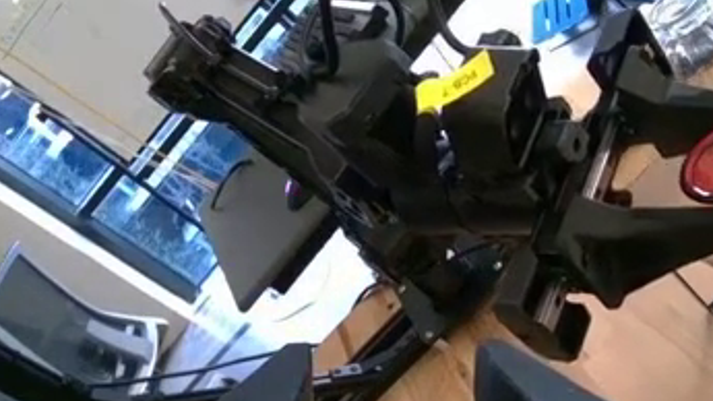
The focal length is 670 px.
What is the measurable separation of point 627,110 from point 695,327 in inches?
10.79

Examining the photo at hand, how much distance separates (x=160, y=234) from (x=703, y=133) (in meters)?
3.654

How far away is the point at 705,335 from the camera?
20.55 inches

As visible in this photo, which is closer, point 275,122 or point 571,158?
point 571,158

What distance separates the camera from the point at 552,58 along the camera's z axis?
8.641 feet

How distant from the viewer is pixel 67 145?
11.600 ft

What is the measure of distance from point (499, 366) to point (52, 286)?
2.666 metres

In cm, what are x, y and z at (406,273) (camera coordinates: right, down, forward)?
(5.4, 8.2, 74.5)

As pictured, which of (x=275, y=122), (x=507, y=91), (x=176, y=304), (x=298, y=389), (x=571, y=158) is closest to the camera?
(x=298, y=389)

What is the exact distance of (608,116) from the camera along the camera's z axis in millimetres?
346

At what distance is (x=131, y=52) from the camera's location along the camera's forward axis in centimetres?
317.1

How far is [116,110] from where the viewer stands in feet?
10.578

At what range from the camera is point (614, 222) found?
11.64 inches

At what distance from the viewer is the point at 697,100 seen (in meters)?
0.315

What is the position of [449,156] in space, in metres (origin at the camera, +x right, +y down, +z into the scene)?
(0.050, -0.024, 0.372)

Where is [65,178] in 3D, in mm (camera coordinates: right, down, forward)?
(-1581, -116, 3588)

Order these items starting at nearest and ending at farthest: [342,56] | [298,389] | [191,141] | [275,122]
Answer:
[298,389]
[342,56]
[275,122]
[191,141]

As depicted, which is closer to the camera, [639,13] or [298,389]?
[298,389]

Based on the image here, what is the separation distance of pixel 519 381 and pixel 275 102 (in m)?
0.428

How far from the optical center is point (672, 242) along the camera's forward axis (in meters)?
0.292

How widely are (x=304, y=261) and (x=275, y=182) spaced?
0.270m

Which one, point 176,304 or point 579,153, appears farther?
point 176,304

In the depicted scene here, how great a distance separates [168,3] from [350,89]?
305.0 cm
